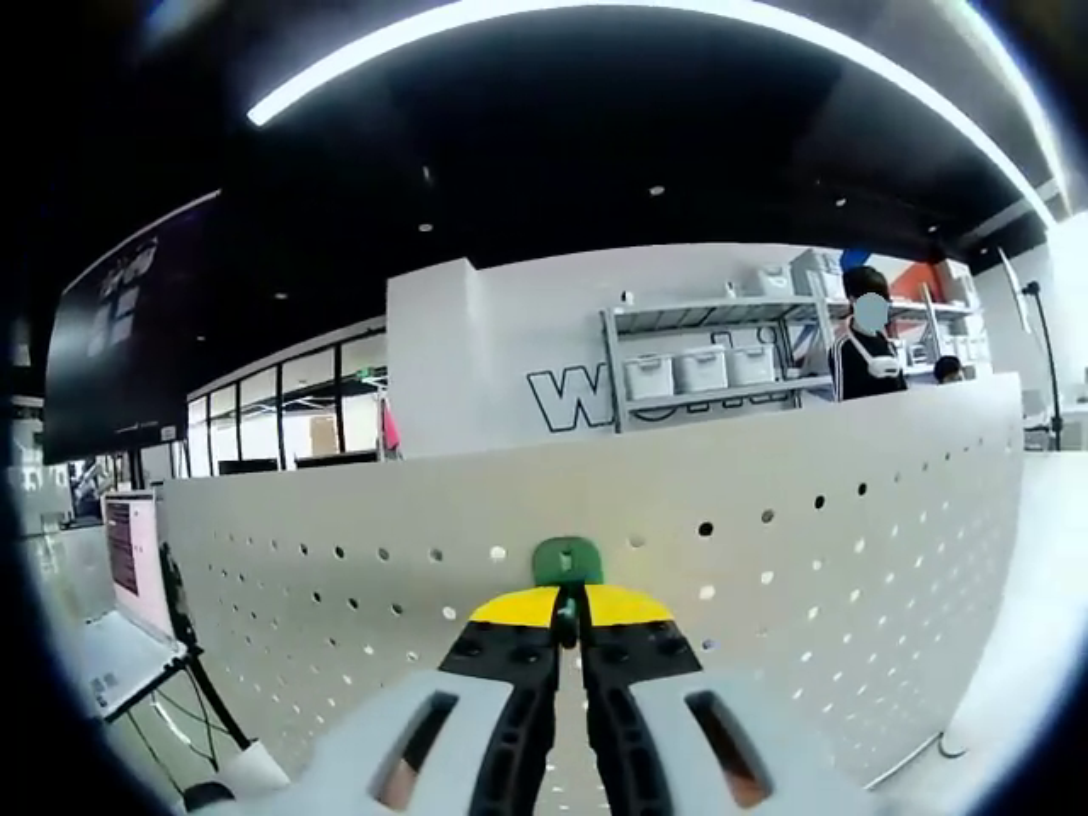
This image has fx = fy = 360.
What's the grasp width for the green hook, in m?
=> ~0.024 m
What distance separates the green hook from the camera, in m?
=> ~0.116 m
